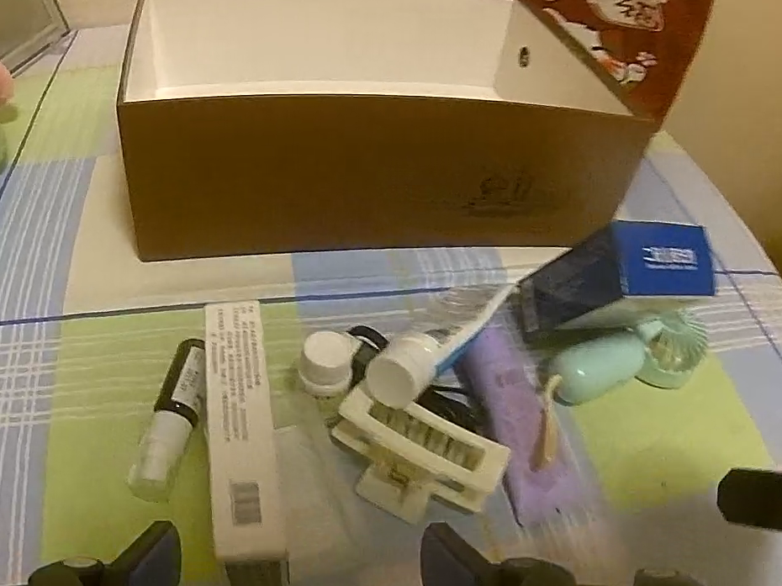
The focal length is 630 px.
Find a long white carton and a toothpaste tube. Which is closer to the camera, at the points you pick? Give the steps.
Long white carton: pixel (245, 438), depth: about 24.2 cm
Toothpaste tube: pixel (436, 350), depth: about 30.6 cm
Compare the depths: 24.2 < 30.6
Closer to the camera: long white carton
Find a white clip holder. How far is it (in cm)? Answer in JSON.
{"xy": [424, 455], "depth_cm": 29.3}
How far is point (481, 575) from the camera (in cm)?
10.1
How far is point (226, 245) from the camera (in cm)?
39.3
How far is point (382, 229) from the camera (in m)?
0.397
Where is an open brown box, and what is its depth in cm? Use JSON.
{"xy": [369, 186], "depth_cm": 36.6}
